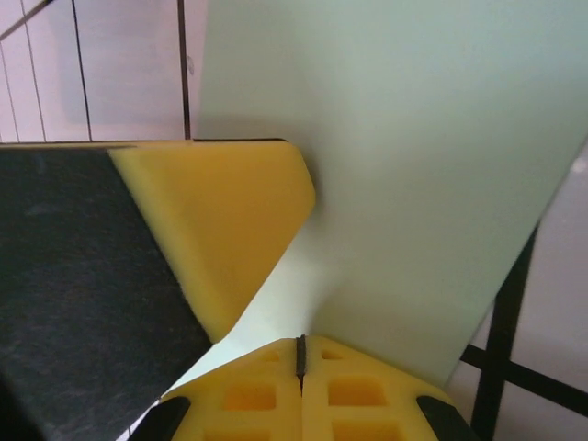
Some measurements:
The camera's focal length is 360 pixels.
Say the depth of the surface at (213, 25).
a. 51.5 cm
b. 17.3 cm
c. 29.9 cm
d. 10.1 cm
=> d. 10.1 cm
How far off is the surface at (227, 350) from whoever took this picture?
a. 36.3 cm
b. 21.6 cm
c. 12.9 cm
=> c. 12.9 cm
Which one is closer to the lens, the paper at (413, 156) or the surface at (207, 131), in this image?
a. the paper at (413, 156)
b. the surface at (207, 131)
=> a. the paper at (413, 156)
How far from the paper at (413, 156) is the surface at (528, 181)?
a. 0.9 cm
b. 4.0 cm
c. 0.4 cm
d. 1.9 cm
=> d. 1.9 cm
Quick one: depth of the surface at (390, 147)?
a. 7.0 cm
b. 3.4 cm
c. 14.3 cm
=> a. 7.0 cm
